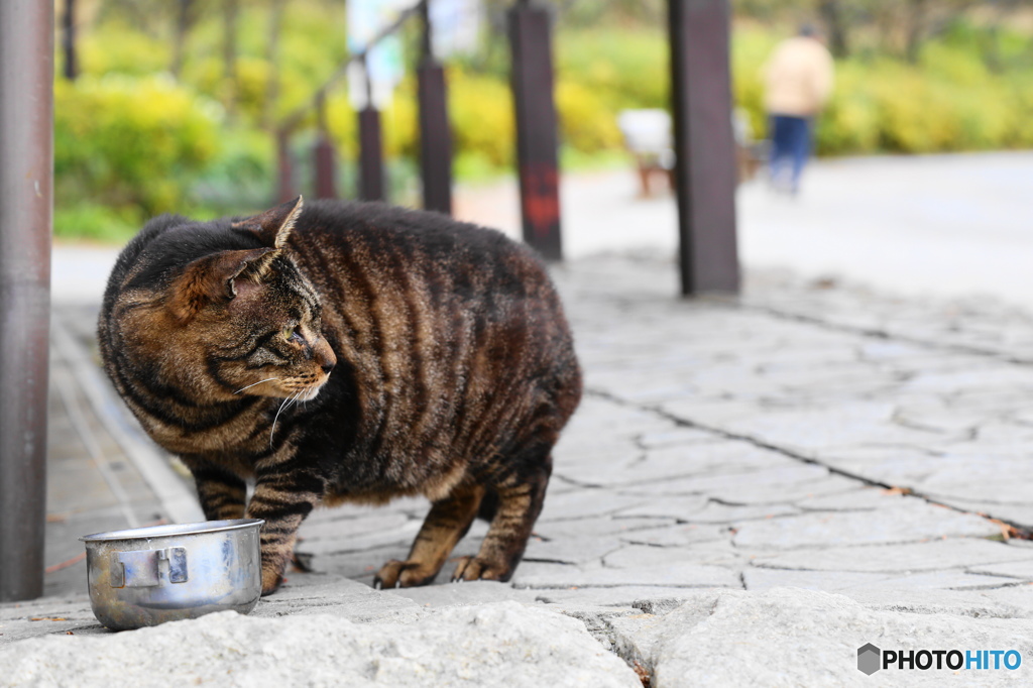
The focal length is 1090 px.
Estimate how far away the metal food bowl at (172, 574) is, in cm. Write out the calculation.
Edges: (87, 584), (261, 563)
Physical span ~ 33.5 cm
Span in the image = sqrt((261 - 87)**2 + (584 - 563)**2) = 175 px
Depth = focal length * physical span / span in the image = 1090 * 33.5 / 175 = 208.7 cm
